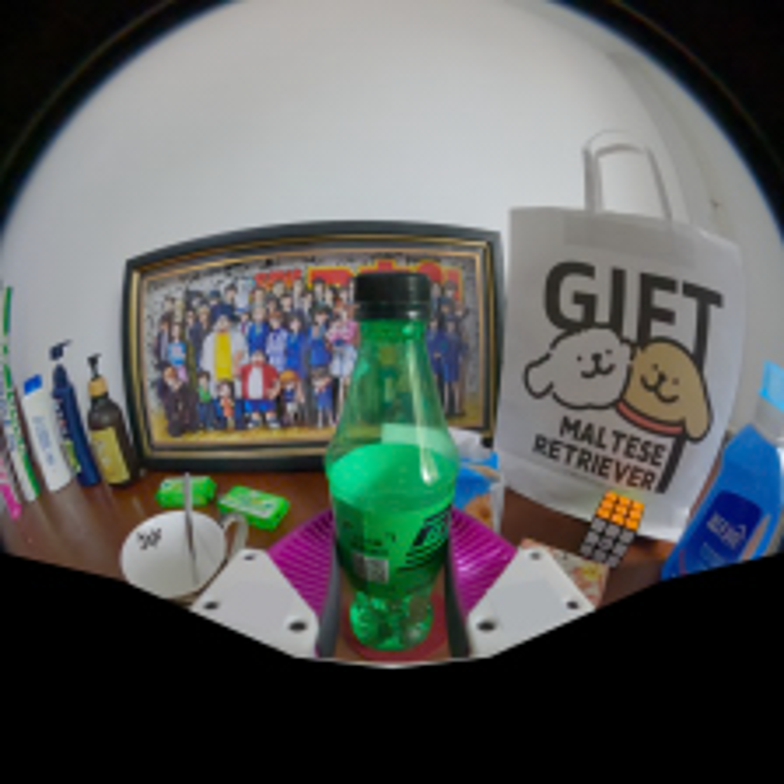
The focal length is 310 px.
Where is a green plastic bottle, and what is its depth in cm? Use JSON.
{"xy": [393, 460], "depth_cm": 9.7}
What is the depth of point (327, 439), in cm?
43.0
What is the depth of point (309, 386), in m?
0.417
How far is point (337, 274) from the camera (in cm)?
41.1
